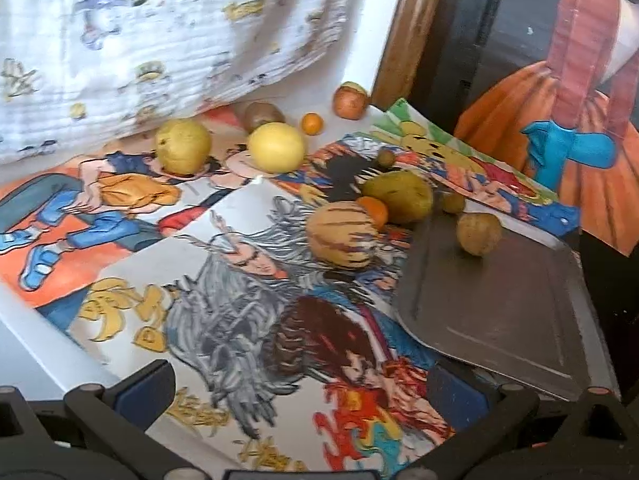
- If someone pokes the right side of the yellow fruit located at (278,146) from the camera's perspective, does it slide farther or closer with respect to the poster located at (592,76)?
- farther
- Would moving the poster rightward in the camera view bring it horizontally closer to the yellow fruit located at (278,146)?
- no
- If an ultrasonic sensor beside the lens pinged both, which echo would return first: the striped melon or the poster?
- the striped melon
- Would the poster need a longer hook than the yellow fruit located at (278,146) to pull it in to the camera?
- yes
